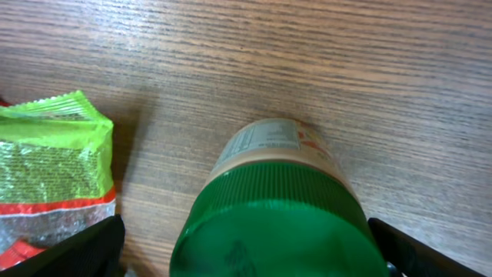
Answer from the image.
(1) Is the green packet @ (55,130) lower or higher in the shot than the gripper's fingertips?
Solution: higher
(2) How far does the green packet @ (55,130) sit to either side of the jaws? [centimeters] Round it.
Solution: left by 10 cm
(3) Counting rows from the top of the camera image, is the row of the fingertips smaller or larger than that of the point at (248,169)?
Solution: larger
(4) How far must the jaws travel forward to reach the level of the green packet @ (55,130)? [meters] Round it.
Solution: 0.05 m
